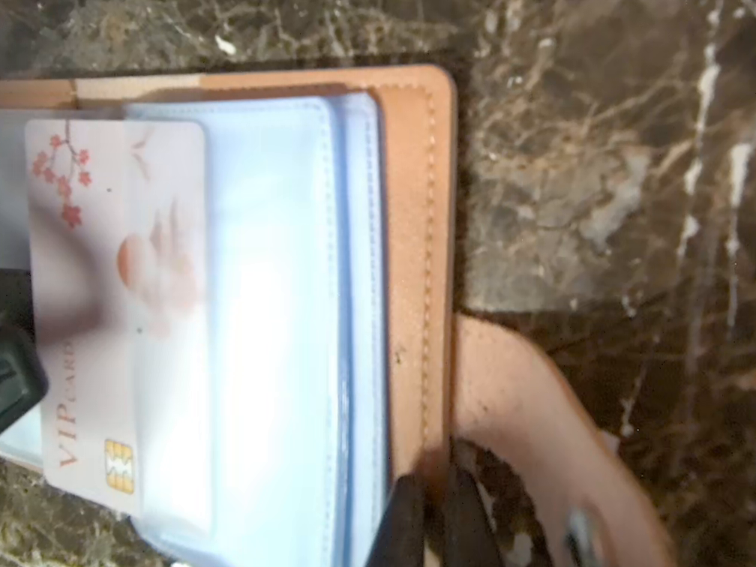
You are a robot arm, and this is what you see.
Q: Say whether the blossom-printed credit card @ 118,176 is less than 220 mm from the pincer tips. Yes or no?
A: yes
